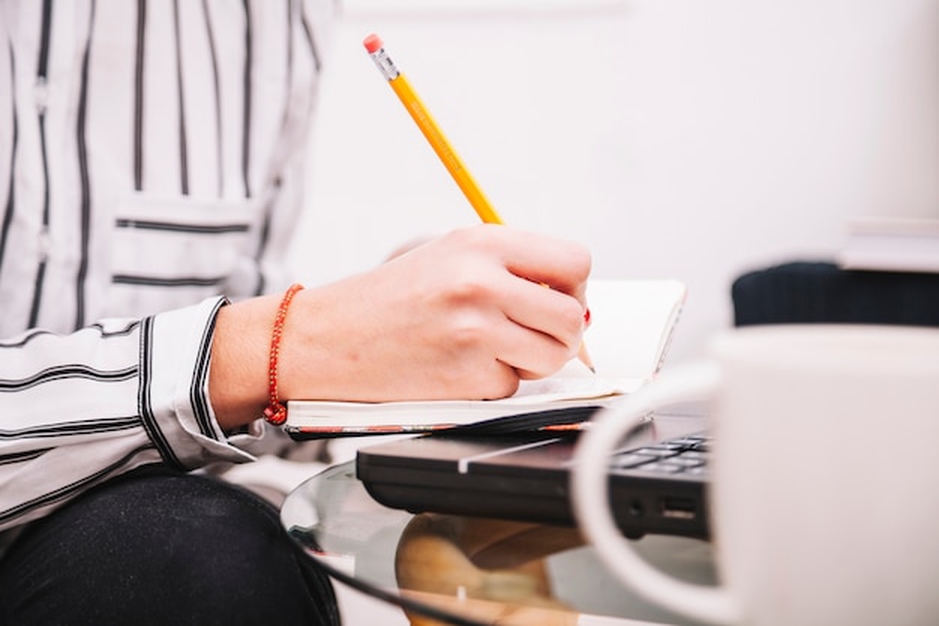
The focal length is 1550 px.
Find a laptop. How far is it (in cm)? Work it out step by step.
Pixel: (545, 475)
Endpoints: (356, 469), (707, 478)
Size in pixels = √((707 - 356)² + (478 - 469)²) = 351 px
Physical size ≈ 13.6 cm
Depth = focal length · physical size / size in pixels = 1550 · 13.6 / 351 = 60.1 cm
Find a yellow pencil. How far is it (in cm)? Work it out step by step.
Pixel: (438, 140)
Endpoints: (366, 38), (591, 368)
Size in pixels = √((591 - 366)² + (368 - 38)²) = 399 px
Physical size ≈ 20.4 cm
Depth = focal length · physical size / size in pixels = 1550 · 20.4 / 399 = 79.2 cm
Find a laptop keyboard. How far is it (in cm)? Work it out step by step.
Pixel: (666, 457)
Endpoints: (611, 463), (708, 452)
Size in pixels = √((708 - 611)² + (463 - 452)²) = 98 px
Physical size ≈ 3.8 cm
Depth = focal length · physical size / size in pixels = 1550 · 3.8 / 98 = 60.1 cm
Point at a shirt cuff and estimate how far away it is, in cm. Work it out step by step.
Pixel: (185, 389)
Endpoints: (170, 311), (198, 466)
Size in pixels = √((198 - 170)² + (466 - 311)²) = 158 px
Physical size ≈ 7.4 cm
Depth = focal length · physical size / size in pixels = 1550 · 7.4 / 158 = 72.6 cm
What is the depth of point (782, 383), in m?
0.461
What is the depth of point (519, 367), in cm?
72.5
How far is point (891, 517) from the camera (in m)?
0.461
